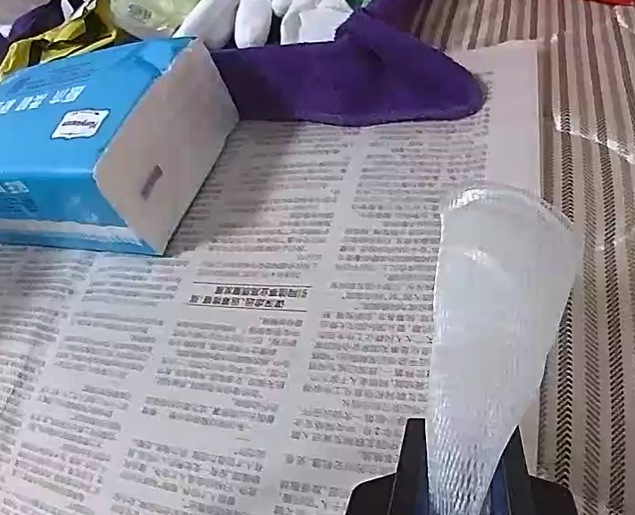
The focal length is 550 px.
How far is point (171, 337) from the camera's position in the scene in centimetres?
20.0

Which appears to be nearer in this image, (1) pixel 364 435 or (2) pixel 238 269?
(1) pixel 364 435

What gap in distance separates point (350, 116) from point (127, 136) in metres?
0.10

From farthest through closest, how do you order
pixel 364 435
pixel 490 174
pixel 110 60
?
1. pixel 110 60
2. pixel 490 174
3. pixel 364 435

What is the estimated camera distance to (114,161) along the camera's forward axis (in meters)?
0.19

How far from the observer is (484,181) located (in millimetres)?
202

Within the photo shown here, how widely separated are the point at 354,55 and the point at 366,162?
0.05 meters

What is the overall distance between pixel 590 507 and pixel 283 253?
0.14 metres

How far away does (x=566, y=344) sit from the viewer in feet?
0.52

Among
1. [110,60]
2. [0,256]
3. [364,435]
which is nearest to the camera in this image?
[364,435]

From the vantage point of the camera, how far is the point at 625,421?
0.14 meters

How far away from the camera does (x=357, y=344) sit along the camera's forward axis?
0.576 feet

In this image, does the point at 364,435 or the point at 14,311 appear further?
the point at 14,311

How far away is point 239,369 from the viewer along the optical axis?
7.19 inches

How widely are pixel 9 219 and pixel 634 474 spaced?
279mm

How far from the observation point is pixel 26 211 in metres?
0.23

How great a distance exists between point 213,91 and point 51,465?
171 mm

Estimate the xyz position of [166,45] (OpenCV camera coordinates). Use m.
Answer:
(-0.071, -0.093, 0.227)

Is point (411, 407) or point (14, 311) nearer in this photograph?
point (411, 407)

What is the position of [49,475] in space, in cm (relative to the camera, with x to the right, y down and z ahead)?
(-10.5, 7.6, 17.7)

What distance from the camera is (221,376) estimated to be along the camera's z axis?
7.19 inches

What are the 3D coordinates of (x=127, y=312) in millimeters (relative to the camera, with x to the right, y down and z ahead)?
(-78, 21, 214)
